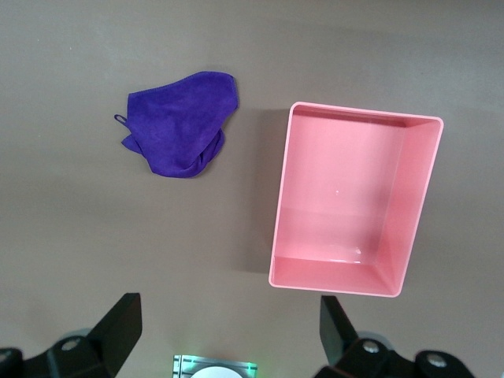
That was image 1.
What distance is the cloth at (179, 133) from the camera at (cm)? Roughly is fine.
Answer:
~57 cm
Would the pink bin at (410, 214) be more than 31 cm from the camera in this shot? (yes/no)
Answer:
yes
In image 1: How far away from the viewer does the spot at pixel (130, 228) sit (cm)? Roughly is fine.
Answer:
~63 cm
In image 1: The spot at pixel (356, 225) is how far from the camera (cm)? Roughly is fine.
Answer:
~62 cm
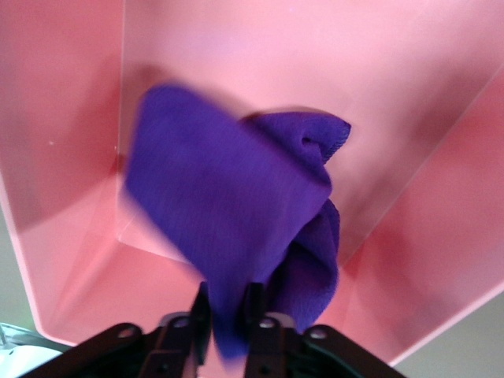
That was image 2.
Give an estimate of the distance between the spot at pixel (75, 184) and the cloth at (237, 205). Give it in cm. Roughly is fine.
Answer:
~11 cm
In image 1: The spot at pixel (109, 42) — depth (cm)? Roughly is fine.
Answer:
~54 cm
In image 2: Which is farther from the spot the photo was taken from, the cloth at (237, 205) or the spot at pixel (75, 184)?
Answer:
the spot at pixel (75, 184)
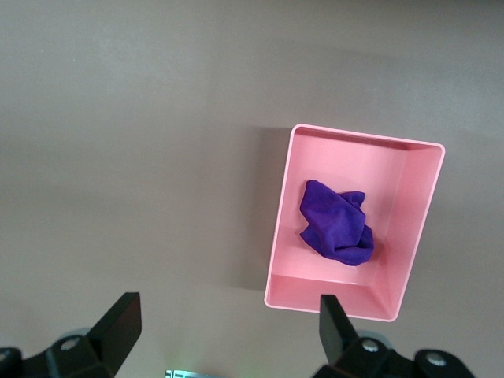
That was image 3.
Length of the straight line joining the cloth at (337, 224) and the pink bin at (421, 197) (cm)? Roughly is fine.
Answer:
~15 cm
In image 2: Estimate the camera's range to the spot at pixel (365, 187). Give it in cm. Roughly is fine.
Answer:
~23 cm
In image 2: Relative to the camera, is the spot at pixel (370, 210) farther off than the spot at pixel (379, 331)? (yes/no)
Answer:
yes
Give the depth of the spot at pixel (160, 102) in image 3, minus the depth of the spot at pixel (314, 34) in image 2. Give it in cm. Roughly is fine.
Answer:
38 cm
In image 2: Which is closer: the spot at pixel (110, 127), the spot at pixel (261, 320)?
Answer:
the spot at pixel (261, 320)
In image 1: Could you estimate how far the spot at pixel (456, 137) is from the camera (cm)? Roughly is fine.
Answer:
~57 cm
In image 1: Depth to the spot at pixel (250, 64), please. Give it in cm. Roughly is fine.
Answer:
~54 cm
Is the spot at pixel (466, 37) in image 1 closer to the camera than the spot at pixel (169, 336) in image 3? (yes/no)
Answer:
yes
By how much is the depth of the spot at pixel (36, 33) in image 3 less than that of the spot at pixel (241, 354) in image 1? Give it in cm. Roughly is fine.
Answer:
18 cm
